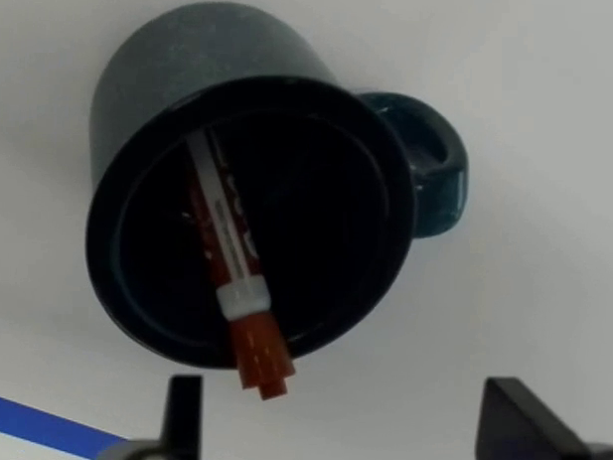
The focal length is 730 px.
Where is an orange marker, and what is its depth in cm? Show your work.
Pixel: (263, 362)
Edge pixels: (211, 272), (257, 257)
Size in pixels = sqrt((257 - 211)**2 + (272 - 257)**2) = 48 px
Physical size ~ 1.6 cm
Depth = focal length * physical size / size in pixels = 730 * 1.6 / 48 = 24.3 cm
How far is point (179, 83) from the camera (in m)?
0.20
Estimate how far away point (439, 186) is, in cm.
23.2
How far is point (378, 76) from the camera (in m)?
0.29
